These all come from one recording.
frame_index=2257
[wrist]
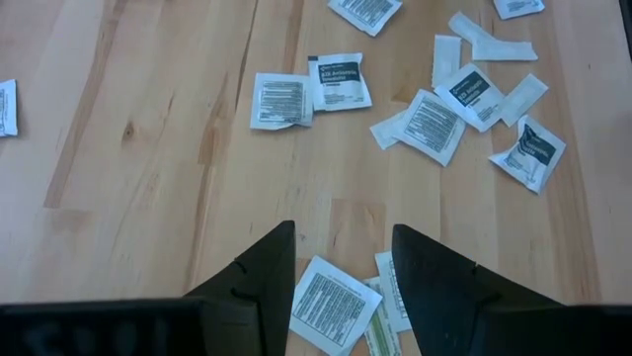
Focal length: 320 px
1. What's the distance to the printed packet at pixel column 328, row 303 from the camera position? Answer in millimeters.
Around 229 millimeters
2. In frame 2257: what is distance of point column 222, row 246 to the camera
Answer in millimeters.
Around 239 millimeters
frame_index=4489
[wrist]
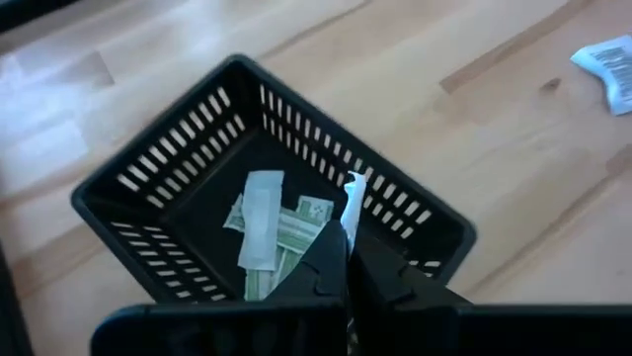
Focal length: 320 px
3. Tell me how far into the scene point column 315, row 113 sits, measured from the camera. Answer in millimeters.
Around 160 millimeters
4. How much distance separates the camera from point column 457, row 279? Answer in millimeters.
Around 184 millimeters
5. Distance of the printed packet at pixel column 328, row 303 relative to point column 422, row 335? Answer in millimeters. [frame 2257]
Around 154 millimeters
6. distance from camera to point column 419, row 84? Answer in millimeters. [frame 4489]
Around 230 millimeters
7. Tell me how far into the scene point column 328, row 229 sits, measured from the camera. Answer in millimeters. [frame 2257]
Around 246 millimeters
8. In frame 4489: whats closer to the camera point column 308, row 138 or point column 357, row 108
Point column 308, row 138
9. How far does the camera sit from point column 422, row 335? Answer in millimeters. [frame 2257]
Around 84 millimeters
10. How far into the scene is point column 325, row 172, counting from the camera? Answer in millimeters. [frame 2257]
Around 258 millimeters
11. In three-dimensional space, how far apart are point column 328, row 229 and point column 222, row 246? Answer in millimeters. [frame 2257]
Around 80 millimeters
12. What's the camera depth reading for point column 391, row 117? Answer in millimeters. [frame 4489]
Around 221 millimeters
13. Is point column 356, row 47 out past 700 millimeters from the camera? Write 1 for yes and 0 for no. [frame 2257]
0
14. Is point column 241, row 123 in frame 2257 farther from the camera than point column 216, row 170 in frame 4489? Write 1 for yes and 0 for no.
1
